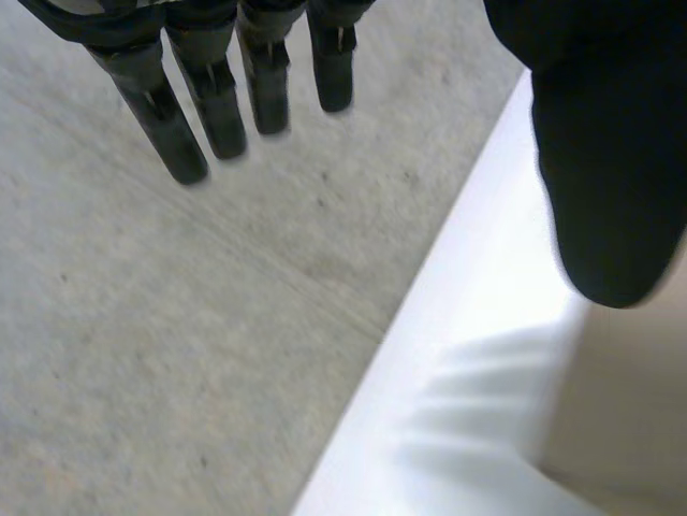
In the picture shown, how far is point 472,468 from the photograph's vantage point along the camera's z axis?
0.680ft

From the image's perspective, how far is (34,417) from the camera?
376mm

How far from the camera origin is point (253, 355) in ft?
1.473

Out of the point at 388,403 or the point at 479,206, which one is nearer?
the point at 388,403

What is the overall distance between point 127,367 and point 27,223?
17.9cm

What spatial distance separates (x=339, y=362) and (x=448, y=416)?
0.227 m

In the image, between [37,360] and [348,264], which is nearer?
[37,360]

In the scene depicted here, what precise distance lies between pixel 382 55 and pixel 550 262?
0.498 metres

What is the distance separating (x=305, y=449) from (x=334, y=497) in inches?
3.91

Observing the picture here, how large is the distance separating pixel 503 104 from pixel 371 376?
50.2 cm

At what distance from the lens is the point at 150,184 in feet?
1.552

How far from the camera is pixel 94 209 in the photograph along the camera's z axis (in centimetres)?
44.7

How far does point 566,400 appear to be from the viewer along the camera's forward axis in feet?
0.598

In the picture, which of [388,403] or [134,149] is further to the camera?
[134,149]

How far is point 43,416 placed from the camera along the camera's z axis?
1.239ft

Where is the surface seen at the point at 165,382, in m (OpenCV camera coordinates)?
(-0.177, 0.120, 0.416)

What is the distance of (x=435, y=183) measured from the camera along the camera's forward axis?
59.3 cm

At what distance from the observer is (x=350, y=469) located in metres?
0.347

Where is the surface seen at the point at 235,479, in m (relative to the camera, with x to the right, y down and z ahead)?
(-0.106, 0.212, 0.407)

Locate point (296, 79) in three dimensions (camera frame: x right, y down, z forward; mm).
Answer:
(-66, -251, 577)

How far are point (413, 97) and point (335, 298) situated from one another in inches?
13.38
